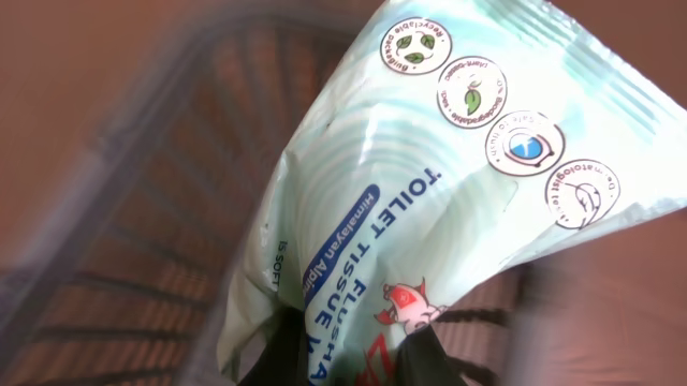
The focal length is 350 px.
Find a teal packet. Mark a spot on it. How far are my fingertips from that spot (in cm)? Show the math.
Where the fingertips would meet: pixel (340, 318), depth ≈ 9.5 cm
Teal packet: pixel (485, 149), depth ≈ 7.8 cm
Ahead = object depth − fingertip depth = 7.8 − 9.5 = -1.7 cm
Right of the fingertips ≈ 3.3 cm
Down from the fingertips ≈ -4.4 cm
Straight-line distance = √(ahead² + right² + down²) = √((-1.7)² + 3.3² + (-4.4)²) = 5.8 cm
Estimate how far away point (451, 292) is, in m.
0.072
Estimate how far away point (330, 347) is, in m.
0.066
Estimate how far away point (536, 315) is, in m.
0.398
